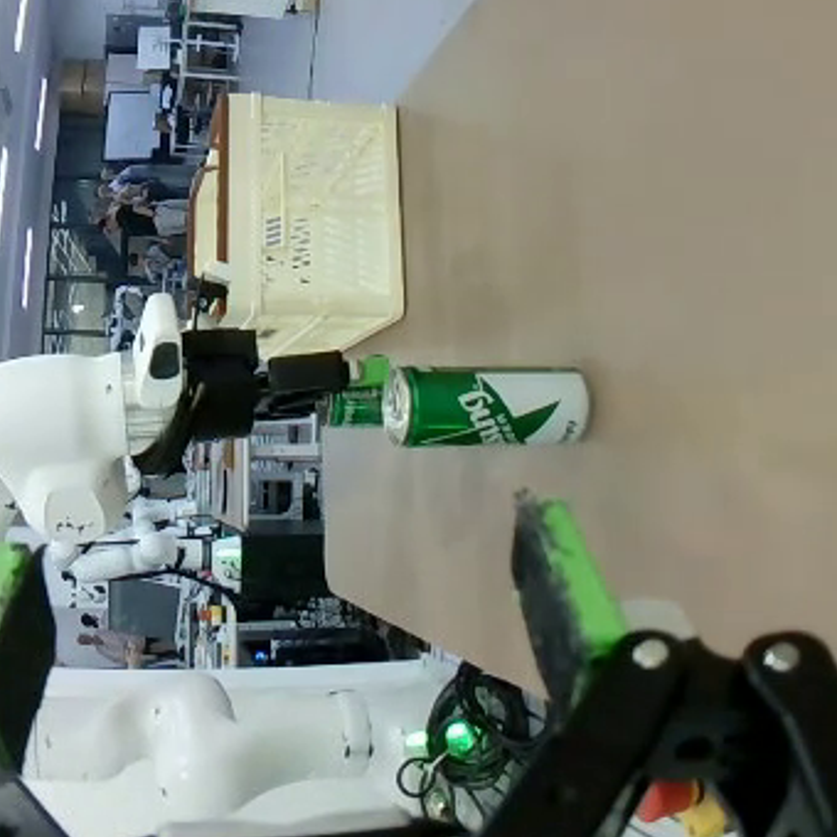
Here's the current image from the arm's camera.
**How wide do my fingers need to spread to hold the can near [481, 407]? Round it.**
That'd be about 0.05 m.

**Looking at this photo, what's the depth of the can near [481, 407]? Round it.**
Its depth is about 0.56 m.

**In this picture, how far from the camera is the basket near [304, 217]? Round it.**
Looks like 0.95 m.

